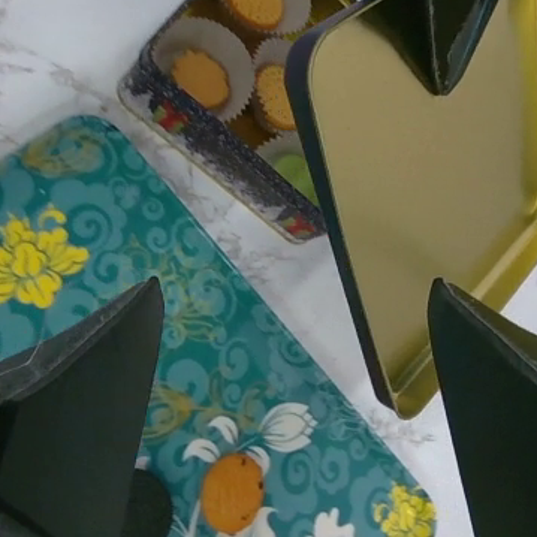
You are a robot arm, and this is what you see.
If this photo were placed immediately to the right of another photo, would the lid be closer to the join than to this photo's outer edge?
No

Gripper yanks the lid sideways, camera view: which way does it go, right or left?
Left

